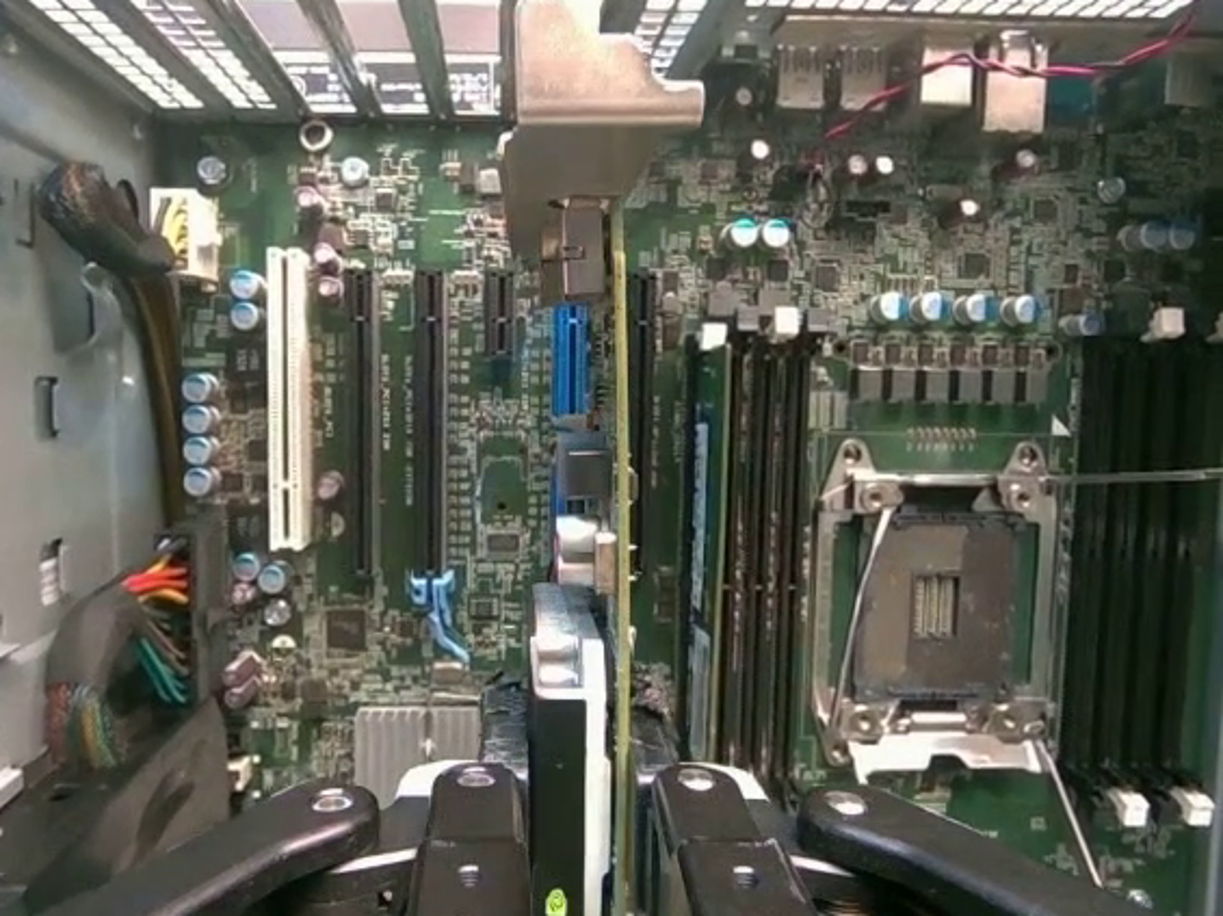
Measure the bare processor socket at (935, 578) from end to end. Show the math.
True size ≈ 8.7 cm
Endpoints: (934, 759), (937, 474)
Size in pixels = sqrt((937 - 934)^2 + (759 - 474)^2) = 285 px
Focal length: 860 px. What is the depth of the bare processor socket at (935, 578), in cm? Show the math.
Depth = focal length * true size / size in pixels = 860 * 8.7 / 285 = 26.3 cm
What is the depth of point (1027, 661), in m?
0.27
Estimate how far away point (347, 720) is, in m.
0.26
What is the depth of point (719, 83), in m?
0.24
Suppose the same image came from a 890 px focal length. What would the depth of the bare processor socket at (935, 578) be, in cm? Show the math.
Depth = focal length * true size / size in pixels = 890 * 8.7 / 285 = 27.2 cm
